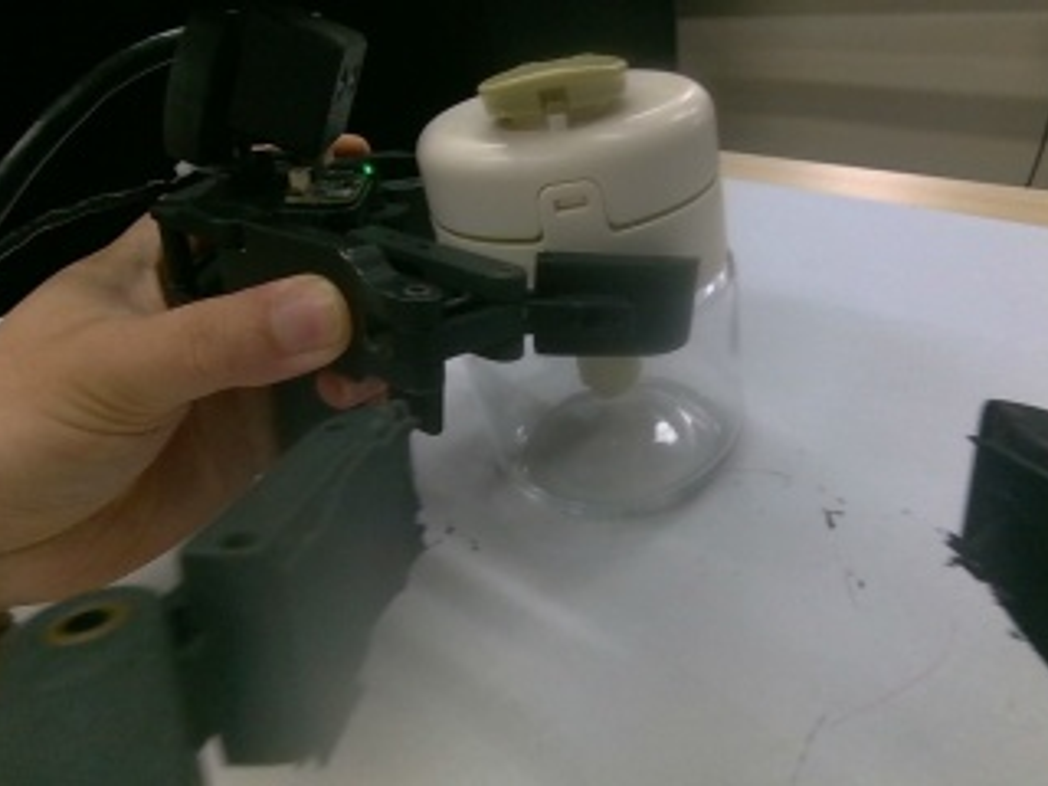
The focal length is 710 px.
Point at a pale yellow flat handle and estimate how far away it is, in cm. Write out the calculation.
Pixel: (555, 83)
Edges: (487, 104), (623, 81)
Size in the image = sqrt((623 - 487)^2 + (104 - 81)^2) = 138 px
Physical size ≈ 3.0 cm
Distance from the camera = focal length * physical size / size in the image = 710 * 3.0 / 138 = 15.4 cm
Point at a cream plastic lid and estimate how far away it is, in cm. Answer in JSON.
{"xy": [561, 165], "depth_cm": 15.6}
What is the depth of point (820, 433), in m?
0.239
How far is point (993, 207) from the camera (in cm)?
41.6
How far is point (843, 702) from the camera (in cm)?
16.2
